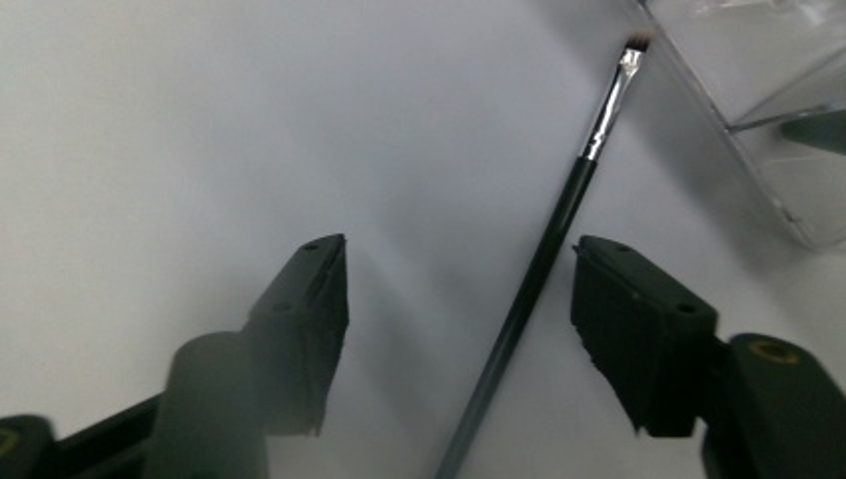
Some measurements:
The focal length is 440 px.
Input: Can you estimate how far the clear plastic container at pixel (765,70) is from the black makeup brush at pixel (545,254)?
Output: 7.1cm
